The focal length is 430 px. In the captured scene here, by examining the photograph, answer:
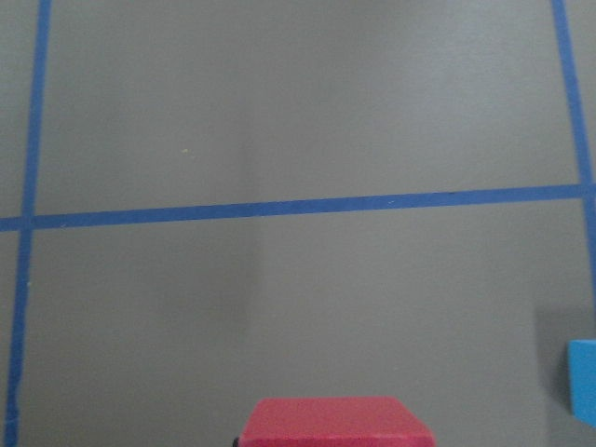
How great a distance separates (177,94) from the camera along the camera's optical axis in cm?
32.6

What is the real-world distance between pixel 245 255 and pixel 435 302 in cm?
13.5

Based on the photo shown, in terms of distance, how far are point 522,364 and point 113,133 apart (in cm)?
33.2

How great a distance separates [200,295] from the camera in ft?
0.994

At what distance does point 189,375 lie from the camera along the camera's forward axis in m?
0.295

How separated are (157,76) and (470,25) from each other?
0.239m

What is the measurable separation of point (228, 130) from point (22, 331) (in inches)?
8.06

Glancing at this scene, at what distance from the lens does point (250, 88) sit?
324 millimetres

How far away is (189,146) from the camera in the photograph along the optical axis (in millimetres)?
320

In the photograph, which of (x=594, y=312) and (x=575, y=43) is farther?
(x=575, y=43)

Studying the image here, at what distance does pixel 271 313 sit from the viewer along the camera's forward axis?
11.77 inches

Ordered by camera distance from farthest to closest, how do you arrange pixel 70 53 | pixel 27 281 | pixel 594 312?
pixel 70 53 → pixel 27 281 → pixel 594 312

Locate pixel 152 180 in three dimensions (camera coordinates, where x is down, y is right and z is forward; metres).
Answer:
(-0.033, -0.107, 0.317)

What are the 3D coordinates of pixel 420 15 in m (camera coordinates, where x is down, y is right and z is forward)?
(-0.159, 0.093, 0.327)

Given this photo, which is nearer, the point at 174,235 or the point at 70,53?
the point at 174,235

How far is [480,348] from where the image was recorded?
289mm

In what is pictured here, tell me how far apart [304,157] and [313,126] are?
0.025 m

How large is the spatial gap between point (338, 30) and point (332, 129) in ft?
0.260

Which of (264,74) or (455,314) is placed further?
(264,74)

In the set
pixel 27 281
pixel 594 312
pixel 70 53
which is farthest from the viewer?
pixel 70 53

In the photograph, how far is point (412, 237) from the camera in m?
0.302

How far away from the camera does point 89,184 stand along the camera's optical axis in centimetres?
31.9

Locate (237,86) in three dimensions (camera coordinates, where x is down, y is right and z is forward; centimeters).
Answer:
(-10.5, -4.6, 32.5)
